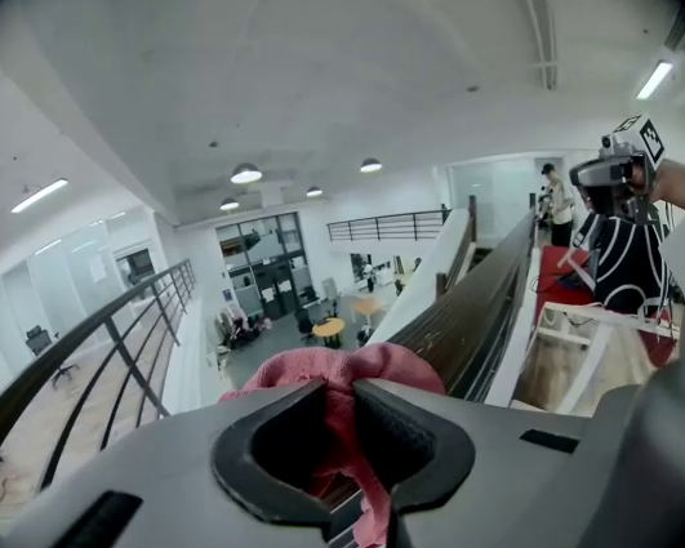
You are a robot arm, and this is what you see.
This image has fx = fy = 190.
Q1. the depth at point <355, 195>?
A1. Looks like 303.2 in.

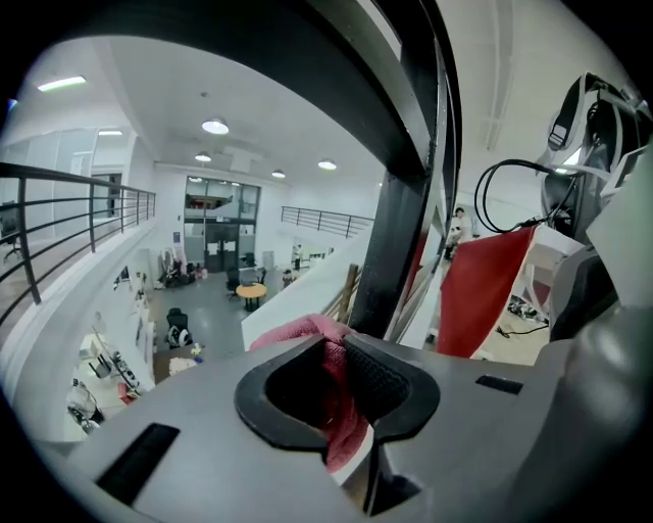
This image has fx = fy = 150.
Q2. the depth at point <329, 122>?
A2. Looks like 139.2 in.

